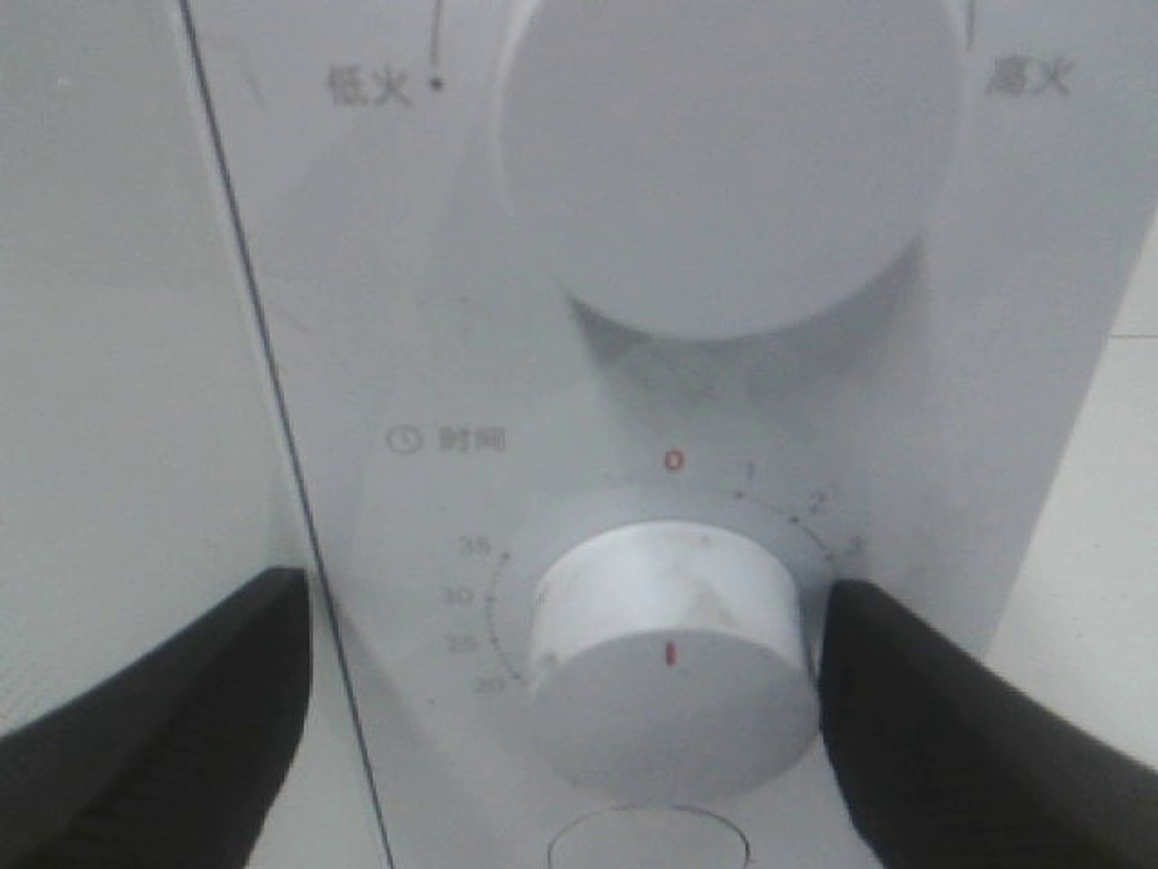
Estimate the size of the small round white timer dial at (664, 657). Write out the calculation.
True span ≈ 3.8 cm
Opposite edges: (639, 523), (691, 799)
Apparent span = √((691 - 639)² + (799 - 523)²) = 281 px
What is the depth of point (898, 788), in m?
0.104
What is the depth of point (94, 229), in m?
0.091
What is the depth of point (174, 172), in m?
0.088
